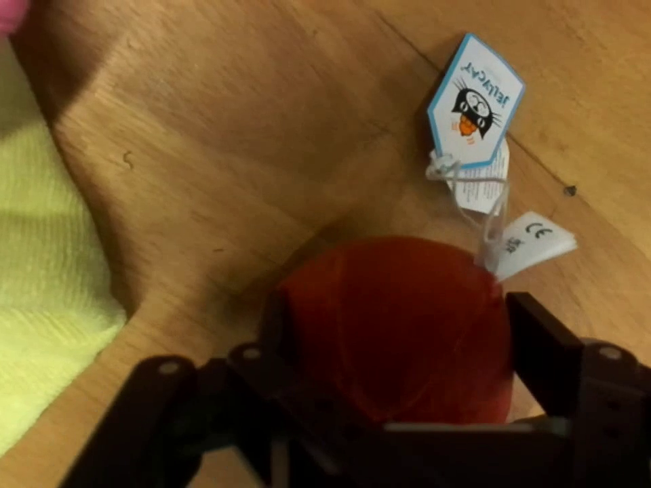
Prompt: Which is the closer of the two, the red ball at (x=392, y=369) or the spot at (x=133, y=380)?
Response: The spot at (x=133, y=380).

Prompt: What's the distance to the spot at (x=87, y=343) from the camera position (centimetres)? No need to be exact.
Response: 16 cm.

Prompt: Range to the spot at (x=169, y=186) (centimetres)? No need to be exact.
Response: 17 cm.

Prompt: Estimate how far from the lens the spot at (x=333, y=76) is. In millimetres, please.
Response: 177 mm.

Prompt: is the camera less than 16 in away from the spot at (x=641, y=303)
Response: Yes.

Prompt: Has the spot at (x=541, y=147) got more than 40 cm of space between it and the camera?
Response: No.

